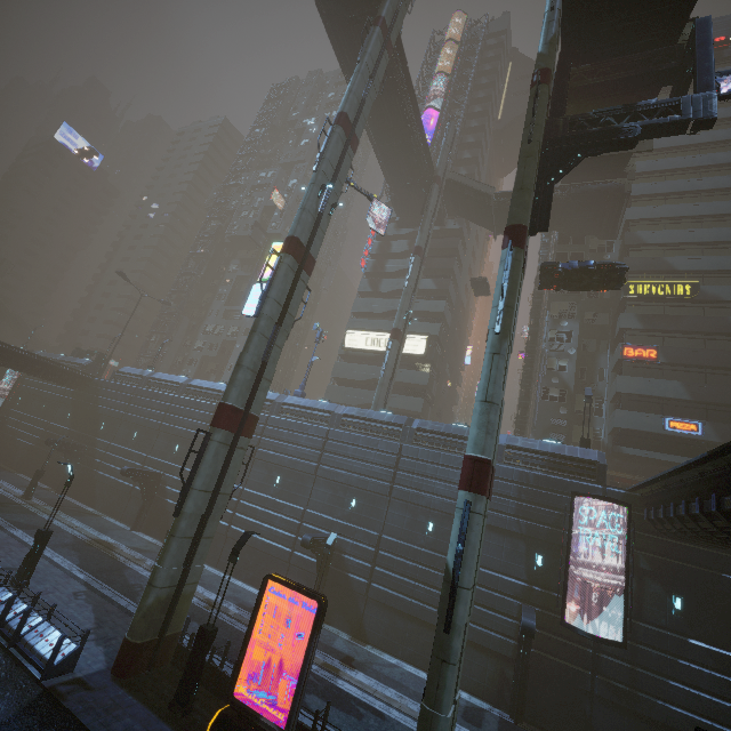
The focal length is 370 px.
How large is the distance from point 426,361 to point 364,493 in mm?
19475

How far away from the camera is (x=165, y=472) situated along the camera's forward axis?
32844 mm

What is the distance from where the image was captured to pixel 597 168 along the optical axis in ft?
98.8

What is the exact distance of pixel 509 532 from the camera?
21.2m

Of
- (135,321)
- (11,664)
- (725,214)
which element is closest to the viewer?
(11,664)

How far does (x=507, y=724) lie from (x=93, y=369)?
5252 cm

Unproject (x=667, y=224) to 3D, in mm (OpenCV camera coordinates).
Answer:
(28542, -13327, 34531)

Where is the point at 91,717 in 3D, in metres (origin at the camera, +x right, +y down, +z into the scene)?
(-8.19, 10.54, 10.94)

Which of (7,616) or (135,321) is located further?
(135,321)

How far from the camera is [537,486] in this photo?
70.4 ft

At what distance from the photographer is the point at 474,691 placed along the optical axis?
19.1 metres

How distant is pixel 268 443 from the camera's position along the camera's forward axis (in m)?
29.6

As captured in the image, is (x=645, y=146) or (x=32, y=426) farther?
(x=32, y=426)

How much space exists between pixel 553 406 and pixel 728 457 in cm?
2301

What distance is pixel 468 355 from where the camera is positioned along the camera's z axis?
178 ft

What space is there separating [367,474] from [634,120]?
77.6 feet

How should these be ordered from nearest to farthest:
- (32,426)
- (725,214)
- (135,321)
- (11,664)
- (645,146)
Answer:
1. (11,664)
2. (645,146)
3. (725,214)
4. (32,426)
5. (135,321)

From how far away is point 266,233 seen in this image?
58.9 m

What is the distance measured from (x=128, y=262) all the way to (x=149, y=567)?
7489cm

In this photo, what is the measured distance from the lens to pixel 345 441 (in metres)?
27.2

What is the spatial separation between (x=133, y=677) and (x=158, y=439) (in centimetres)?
2480

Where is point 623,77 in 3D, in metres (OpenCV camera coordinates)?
(13.28, -14.87, 18.84)
